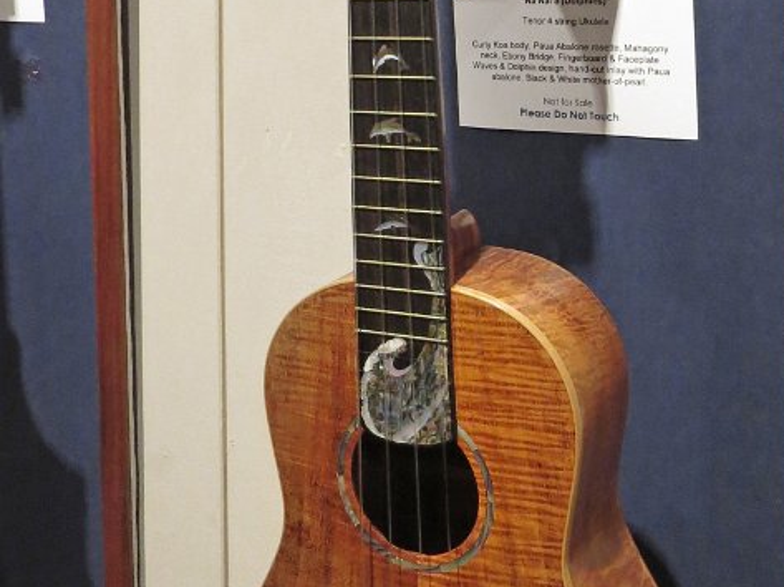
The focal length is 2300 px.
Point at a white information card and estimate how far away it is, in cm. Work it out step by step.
Position in the image: (575, 47)
Edge pixels: (456, 35), (695, 58)
Size in pixels = √((695 - 456)² + (58 - 35)²) = 240 px
Actual size ≈ 11.9 cm
Distance from the camera = focal length × actual size / size in pixels = 2300 × 11.9 / 240 = 114.0 cm
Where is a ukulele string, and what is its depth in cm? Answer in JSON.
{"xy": [426, 30], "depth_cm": 100.7}
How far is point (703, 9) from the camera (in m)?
1.10
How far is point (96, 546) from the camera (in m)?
1.39
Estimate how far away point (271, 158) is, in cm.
130.2
